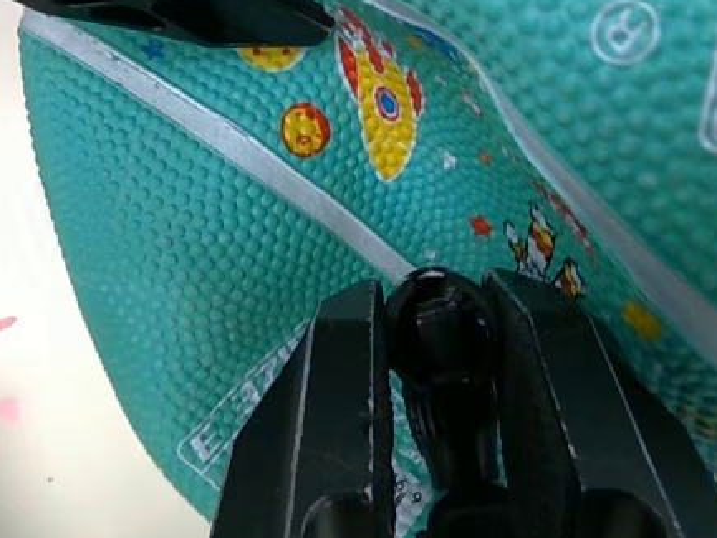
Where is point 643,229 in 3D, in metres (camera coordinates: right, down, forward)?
(0.030, -0.004, 0.067)

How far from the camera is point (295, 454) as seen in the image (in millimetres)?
64

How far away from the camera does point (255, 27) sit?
0.317 ft

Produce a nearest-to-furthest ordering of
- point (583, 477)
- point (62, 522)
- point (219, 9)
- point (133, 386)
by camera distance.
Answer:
point (583, 477) → point (219, 9) → point (133, 386) → point (62, 522)

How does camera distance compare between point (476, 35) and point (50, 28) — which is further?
point (50, 28)

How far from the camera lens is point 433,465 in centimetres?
9.9

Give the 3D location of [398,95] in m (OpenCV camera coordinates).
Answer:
(0.006, -0.028, 0.104)

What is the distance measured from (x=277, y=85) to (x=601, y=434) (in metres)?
0.073

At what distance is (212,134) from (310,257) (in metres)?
0.026

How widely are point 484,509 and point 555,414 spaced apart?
3.2 cm

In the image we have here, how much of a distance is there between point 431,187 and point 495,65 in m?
0.041

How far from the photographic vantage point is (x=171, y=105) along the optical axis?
4.18 inches

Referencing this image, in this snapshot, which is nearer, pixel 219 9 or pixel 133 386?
pixel 219 9

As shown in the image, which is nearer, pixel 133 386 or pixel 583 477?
pixel 583 477

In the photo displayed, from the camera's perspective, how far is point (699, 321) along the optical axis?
0.068 m

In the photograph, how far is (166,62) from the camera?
0.346ft

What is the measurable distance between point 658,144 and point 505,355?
0.122 ft

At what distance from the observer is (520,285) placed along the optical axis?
0.312 ft

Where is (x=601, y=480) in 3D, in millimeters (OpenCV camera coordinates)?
(22, 19, 59)

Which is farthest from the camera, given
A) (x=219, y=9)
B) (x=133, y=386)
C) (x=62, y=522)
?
(x=62, y=522)

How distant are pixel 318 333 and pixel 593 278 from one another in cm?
3.5

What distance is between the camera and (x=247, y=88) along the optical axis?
0.106 metres

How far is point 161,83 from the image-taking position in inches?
4.17
